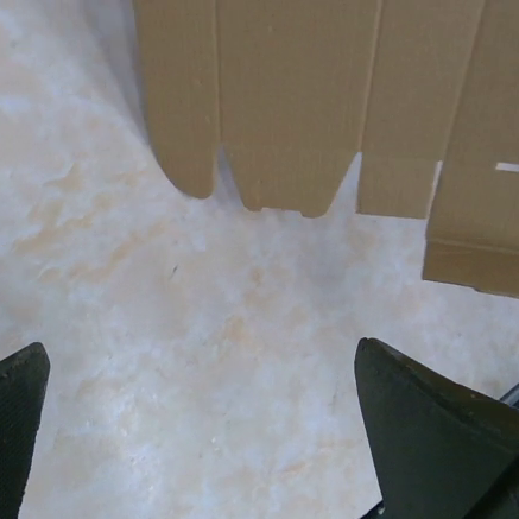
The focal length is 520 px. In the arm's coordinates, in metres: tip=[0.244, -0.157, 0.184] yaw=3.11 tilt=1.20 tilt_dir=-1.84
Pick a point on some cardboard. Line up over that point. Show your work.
Cardboard: pixel (516, 92)
Spot straight below the gripper: (45, 386)
Offset right in the image ≈ 0.179 m
Offset up in the image ≈ 0.145 m
Image right, in the arm's axes = (cos(yaw), sin(yaw)) = (cos(3.11), sin(3.11)) = (-1.000, 0.032)
Image up, in the arm's axes = (-sin(yaw), cos(yaw)) = (-0.032, -1.000)
Move = offset right * image right + offset up * image up = 0.179 * (-1.000, 0.032) + 0.145 * (-0.032, -1.000) = (-0.184, -0.139) m
Goal = tip + move = (0.244, -0.157) + (-0.184, -0.139) = (0.060, -0.296) m
Length of the move = sqrt((-0.184)^2 + (-0.139)^2) = 0.231 m
Lined up already (within 0.02 m)? 0.231 >= 0.02, so no
